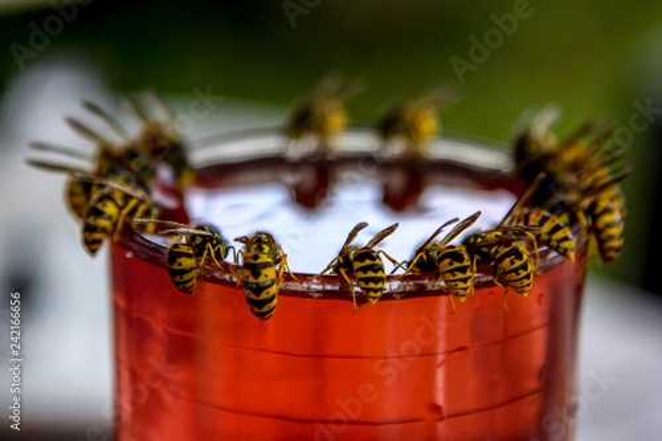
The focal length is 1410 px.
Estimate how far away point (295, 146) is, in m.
0.209
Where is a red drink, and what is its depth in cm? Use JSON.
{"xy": [343, 352], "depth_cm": 14.5}
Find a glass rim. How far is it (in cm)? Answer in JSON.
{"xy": [339, 148], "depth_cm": 20.6}
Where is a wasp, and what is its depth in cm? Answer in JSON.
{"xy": [102, 163], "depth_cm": 18.0}
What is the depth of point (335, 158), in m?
0.205
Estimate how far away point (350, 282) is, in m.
0.145
